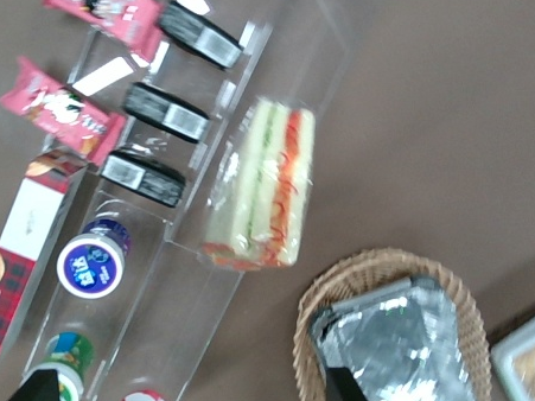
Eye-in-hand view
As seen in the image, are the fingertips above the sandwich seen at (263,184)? No.
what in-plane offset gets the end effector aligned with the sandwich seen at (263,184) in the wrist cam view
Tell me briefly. 1.4 in right and 2.1 in up to line up with the sandwich seen at (263,184).
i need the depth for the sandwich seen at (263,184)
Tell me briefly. 13.2 in or so.
